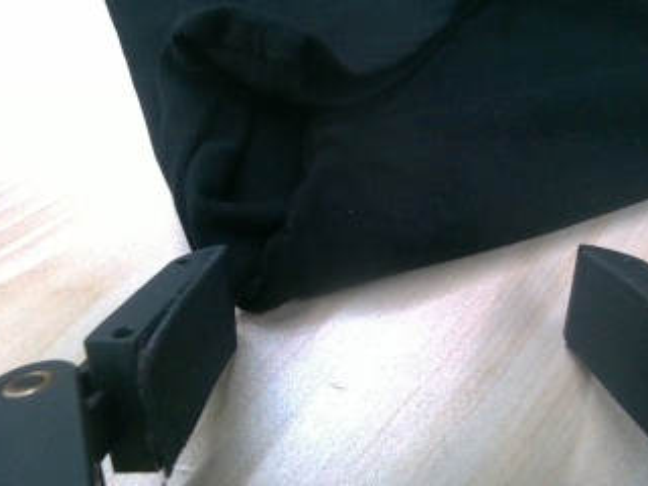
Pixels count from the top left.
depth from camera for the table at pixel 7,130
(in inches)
Its depth is about 6.1 inches.
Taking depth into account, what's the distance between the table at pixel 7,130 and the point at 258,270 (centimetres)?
roughly 11.5 centimetres
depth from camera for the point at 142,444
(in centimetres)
Roughly 6.6 centimetres.
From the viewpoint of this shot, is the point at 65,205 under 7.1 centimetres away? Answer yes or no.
no
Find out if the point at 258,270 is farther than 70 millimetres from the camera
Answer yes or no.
yes
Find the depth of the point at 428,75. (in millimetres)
145 millimetres or so.
